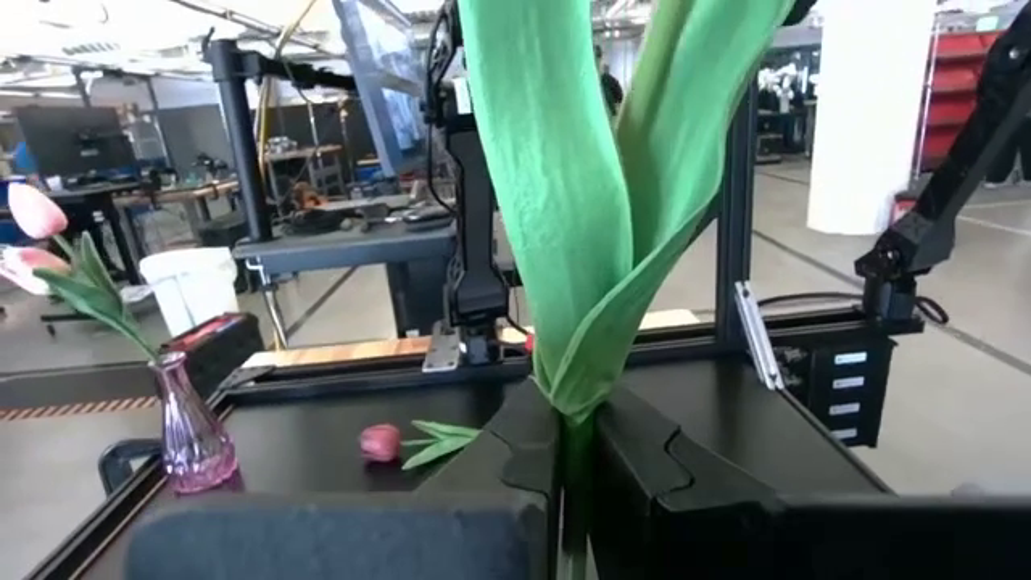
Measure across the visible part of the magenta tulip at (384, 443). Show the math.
Actual span ≈ 4.3 cm
Edge pixels: (360, 443), (400, 443)
Span in pixels = 400 - 360 = 40 px
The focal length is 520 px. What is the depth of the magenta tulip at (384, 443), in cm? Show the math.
Distance = focal length * actual span / span in pixels = 520 * 4.3 / 40 = 55.9 cm
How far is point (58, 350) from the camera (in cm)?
329.5
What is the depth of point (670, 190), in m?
0.084
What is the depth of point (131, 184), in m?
3.692
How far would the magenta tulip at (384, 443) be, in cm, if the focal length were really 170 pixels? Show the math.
Distance = focal length * actual span / span in pixels = 170 * 4.3 / 40 = 18.3 cm
